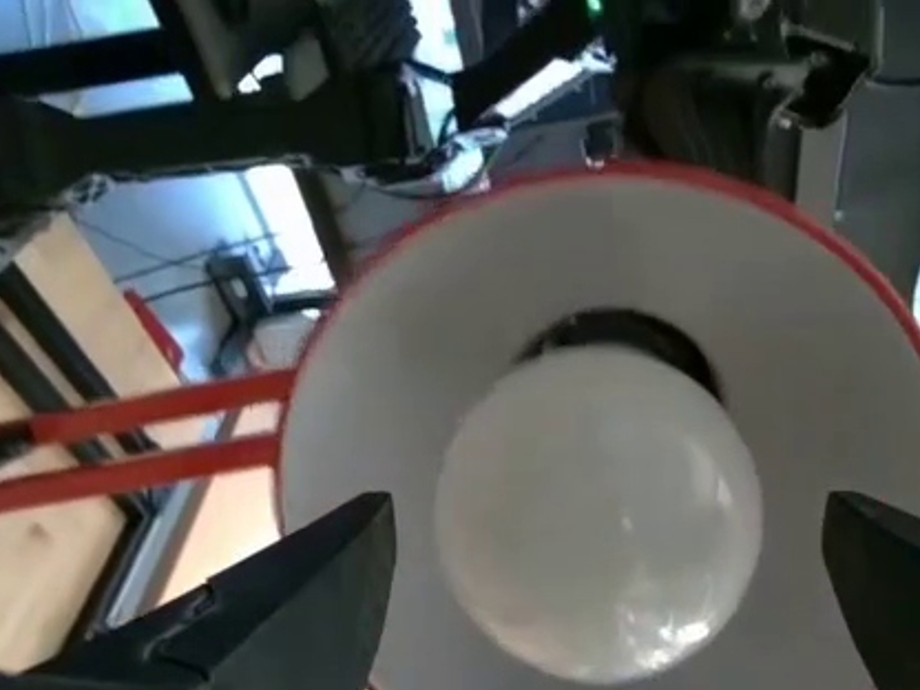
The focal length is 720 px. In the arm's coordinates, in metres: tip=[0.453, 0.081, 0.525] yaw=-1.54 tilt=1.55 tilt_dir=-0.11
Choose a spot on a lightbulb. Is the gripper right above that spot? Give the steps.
Lightbulb: at (598, 518)
Going straight down, the gripper lands: left of the picture
Gap right in the picture: about 0.015 m
Gap up in the picture: about 0.021 m
Picture right, in the arm's axes = (cos(yaw), sin(yaw)) = (cos(-1.54), sin(-1.54)) = (0.031, -1.000)
Picture up, in the arm's axes = (-sin(yaw), cos(yaw)) = (1.000, 0.031)
Move = gap right * picture right + gap up * picture up = 0.015 * (0.031, -1.000) + 0.021 * (1.000, 0.031) = (0.021, -0.014) m
Target = tip + move = (0.453, 0.081) + (0.021, -0.014) = (0.474, 0.067) m
Distance to move = sqrt(0.021^2 + (-0.014)^2) = 0.025 m
Lined up (within 0.02 m)? 0.025 >= 0.02, so no
